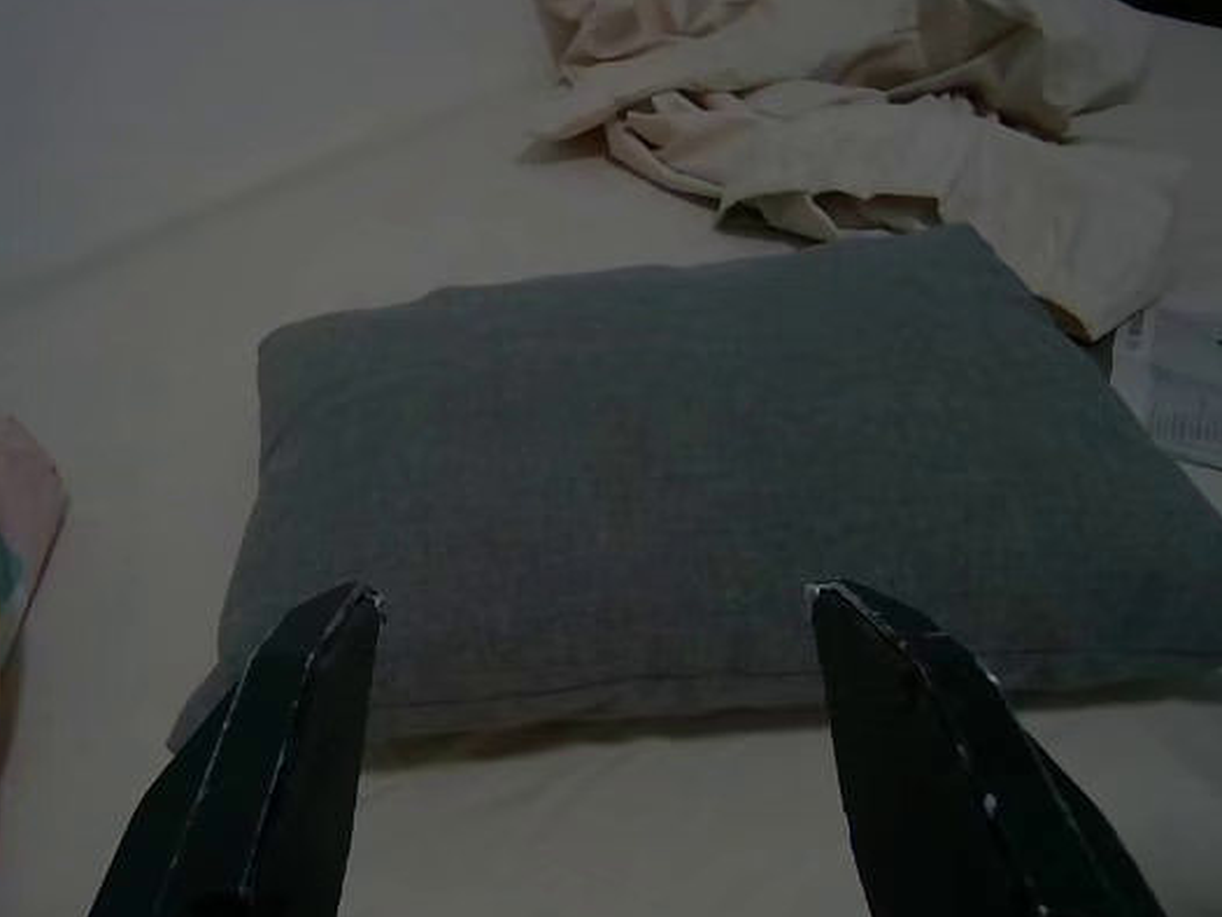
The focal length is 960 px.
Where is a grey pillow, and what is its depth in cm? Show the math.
Pixel: (592, 478)
Endpoints: (252, 513), (1153, 447)
Span in the image = √((1153 - 252)² + (513 - 447)²) = 903 px
True span ≈ 35.7 cm
Depth = focal length · true span / span in the image = 960 · 35.7 / 903 = 38.0 cm
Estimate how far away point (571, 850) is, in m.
0.378
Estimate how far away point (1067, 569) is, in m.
0.341
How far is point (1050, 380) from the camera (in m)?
0.387
